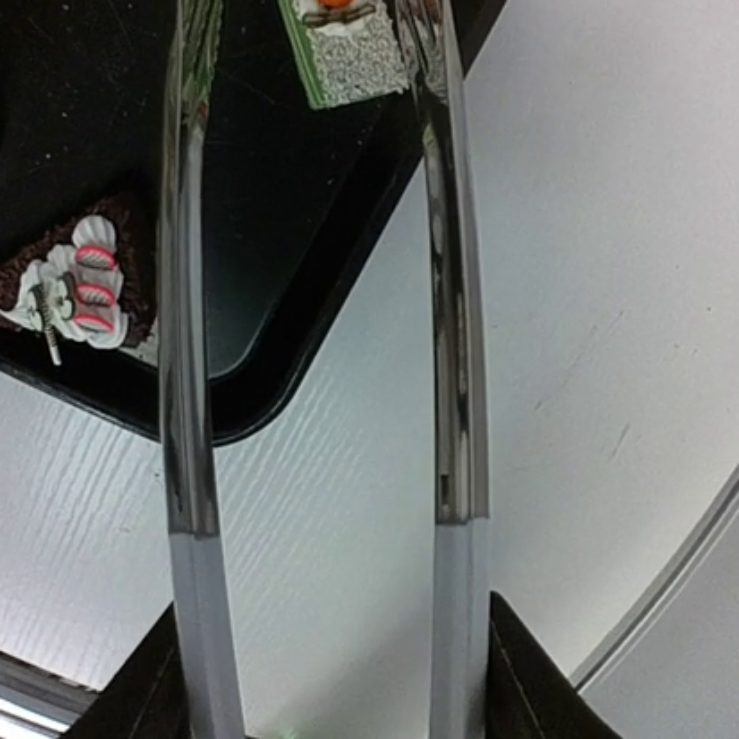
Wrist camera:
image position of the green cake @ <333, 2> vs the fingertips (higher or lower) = Higher.
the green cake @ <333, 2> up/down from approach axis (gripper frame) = Up by 0.096 m.
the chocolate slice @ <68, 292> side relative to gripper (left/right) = Left.
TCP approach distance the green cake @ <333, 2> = 0.118 m.
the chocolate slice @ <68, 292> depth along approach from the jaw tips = 0.097 m.
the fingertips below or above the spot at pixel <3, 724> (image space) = Above.
